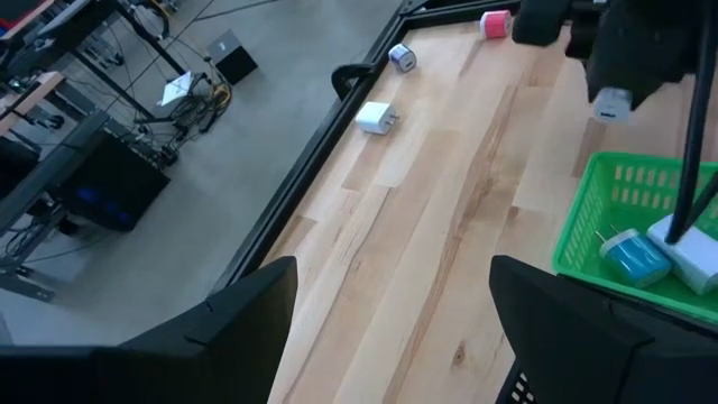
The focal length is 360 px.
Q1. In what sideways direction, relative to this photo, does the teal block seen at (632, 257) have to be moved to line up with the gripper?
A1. Left

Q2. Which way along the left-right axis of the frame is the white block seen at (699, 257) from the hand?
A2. Right

